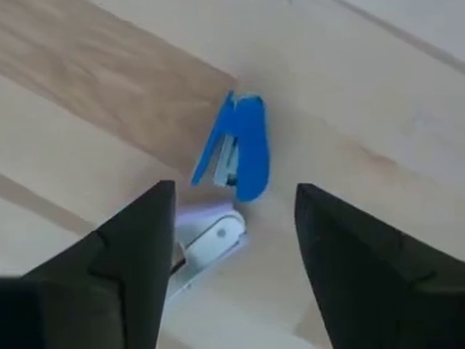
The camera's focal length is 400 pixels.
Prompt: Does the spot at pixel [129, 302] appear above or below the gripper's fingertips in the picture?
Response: In the picture, the spot at pixel [129, 302] is below the gripper's fingertips.

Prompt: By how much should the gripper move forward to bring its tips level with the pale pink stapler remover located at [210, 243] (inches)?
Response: Something like 1.7 in.

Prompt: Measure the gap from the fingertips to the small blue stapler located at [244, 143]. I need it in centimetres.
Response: It's 4.3 cm.

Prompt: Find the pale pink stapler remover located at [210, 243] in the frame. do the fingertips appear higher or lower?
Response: In the frame, the fingertips appear higher than the pale pink stapler remover located at [210, 243].

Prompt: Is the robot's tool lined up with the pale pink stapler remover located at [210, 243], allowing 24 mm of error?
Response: no

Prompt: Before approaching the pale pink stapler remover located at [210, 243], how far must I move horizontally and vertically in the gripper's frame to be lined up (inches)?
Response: Go 0.2 in to the left and 1.8 in down.

